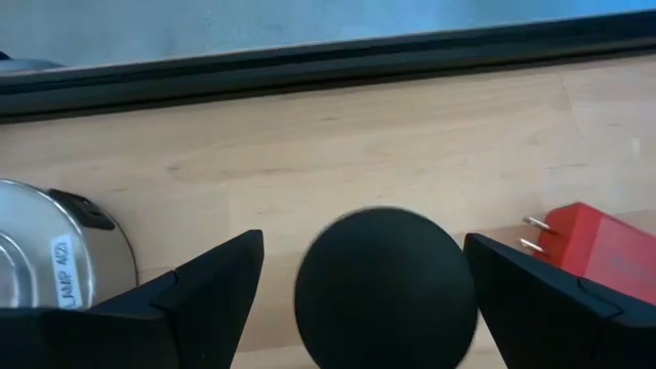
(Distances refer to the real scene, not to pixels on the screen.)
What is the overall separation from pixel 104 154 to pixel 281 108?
10.7 centimetres

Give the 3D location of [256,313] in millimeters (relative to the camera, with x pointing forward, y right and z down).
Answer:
(171, -38, 65)

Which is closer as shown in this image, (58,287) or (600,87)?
(58,287)

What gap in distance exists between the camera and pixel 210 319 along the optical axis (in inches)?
2.86

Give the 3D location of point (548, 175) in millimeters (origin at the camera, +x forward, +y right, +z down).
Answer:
(192, 127, -7)

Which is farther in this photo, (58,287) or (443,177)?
(443,177)

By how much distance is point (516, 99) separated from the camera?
8.05 inches

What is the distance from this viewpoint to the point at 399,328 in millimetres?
79

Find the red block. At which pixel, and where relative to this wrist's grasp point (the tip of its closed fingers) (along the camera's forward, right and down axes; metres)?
(605, 246), offset (0.043, 0.118, 0.008)

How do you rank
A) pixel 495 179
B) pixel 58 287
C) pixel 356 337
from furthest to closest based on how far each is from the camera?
1. pixel 495 179
2. pixel 58 287
3. pixel 356 337

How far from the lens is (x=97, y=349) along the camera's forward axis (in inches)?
1.69

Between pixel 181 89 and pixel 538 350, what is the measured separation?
20.3 cm

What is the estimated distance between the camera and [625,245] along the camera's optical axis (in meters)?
0.153

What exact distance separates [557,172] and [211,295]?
20.1cm

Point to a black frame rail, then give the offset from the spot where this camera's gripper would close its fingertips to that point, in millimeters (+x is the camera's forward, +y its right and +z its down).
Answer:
[328,66], offset (85, -12, -91)

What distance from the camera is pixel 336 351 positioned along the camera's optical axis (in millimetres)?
78

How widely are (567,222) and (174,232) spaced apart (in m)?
0.205

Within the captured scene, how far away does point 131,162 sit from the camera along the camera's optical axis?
0.630 ft

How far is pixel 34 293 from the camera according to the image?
0.136 m
